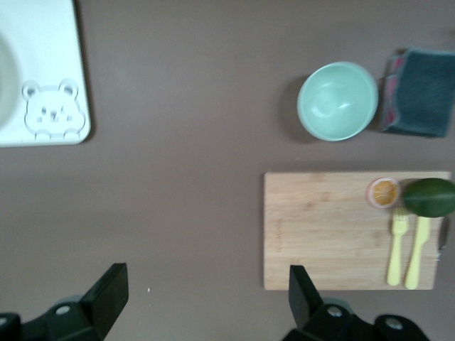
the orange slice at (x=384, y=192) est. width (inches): 2.3
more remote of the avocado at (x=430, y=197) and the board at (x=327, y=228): board
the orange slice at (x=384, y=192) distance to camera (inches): 19.5
